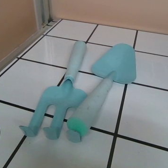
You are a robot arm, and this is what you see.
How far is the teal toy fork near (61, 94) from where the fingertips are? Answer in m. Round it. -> Approx. 0.17 meters.
